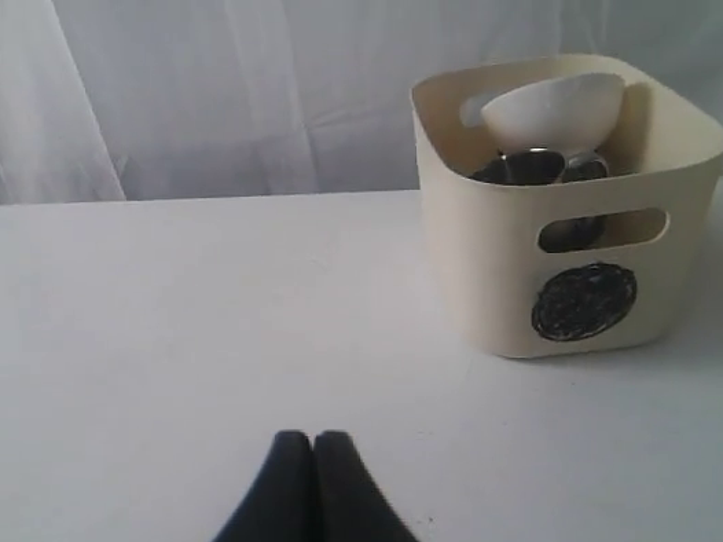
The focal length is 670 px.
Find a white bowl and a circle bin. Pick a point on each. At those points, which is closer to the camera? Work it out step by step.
White bowl: pixel (569, 113), depth ≈ 49.7 cm
Circle bin: pixel (523, 301), depth ≈ 44.0 cm
Comparison: 44.0 < 49.7
Closer: circle bin
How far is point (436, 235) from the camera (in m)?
0.51
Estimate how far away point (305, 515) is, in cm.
8.9
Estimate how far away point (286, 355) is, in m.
0.53
